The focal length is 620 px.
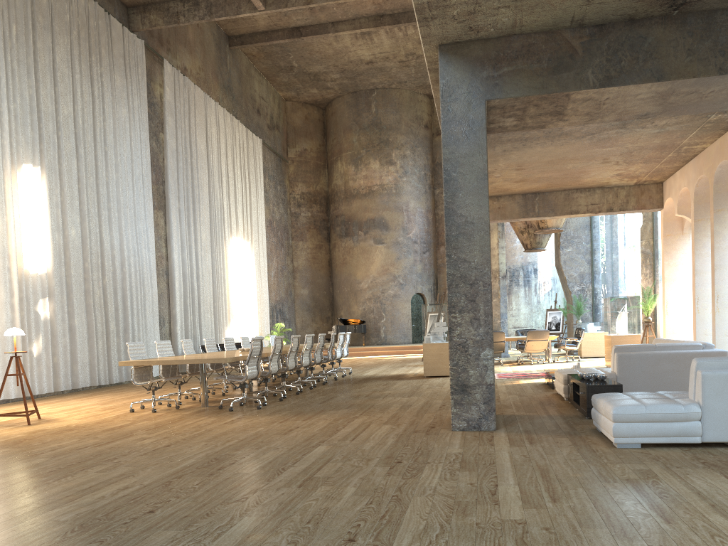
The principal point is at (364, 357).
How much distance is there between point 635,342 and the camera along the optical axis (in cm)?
1321

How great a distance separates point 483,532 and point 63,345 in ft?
38.0

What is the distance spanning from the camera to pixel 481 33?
5990 millimetres

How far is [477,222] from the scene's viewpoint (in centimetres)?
620

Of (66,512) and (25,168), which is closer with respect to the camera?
(66,512)

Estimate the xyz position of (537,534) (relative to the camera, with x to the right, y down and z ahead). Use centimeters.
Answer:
(88, 89, 315)

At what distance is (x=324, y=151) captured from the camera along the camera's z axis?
2958cm

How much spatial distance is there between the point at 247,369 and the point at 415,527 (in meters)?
5.80

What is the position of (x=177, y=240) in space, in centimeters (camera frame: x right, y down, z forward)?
(-522, -327, 1746)

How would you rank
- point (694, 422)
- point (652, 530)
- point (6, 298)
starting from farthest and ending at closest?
point (6, 298), point (694, 422), point (652, 530)

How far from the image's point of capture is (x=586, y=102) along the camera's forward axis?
628cm

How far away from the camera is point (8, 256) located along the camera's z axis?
37.0 feet

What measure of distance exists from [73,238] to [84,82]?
3521 millimetres

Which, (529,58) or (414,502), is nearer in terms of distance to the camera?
(414,502)

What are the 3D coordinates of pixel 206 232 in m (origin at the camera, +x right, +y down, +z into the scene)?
(-4.88, -3.86, 19.35)

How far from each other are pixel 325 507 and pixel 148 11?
1598cm

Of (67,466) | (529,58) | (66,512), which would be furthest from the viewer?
(529,58)

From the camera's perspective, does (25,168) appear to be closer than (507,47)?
No

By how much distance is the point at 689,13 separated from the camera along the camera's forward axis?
575cm

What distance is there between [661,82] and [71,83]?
11.9m

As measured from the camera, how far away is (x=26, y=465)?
5.47 meters

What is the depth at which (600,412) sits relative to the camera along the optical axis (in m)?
5.65

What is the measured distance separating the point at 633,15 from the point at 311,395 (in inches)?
271
